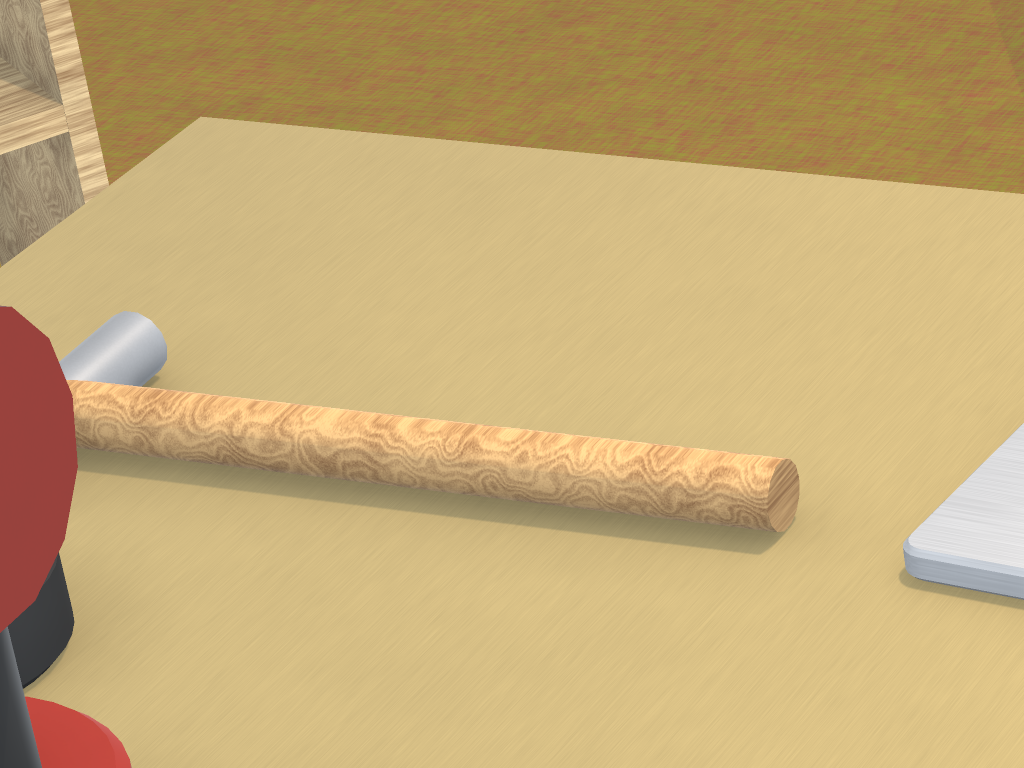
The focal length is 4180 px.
> Let me know how far beyond the hammer at (409, 445) the point at (632, 43) sits along the viewing direction. A rough figure will do.
The point at (632, 43) sits deeper in the scene than the hammer at (409, 445), by 2.5 m.
> Let me know how far beyond the point at (227, 400) the point at (585, 84) sits along the viewing direction. A rough figure will do.
The point at (585, 84) sits deeper in the scene than the point at (227, 400), by 2.3 m.
> Let me know how far beyond the point at (16, 725) the point at (855, 352) sits along the viewing direction. A rough figure will do.
The point at (855, 352) sits deeper in the scene than the point at (16, 725), by 0.3 m.
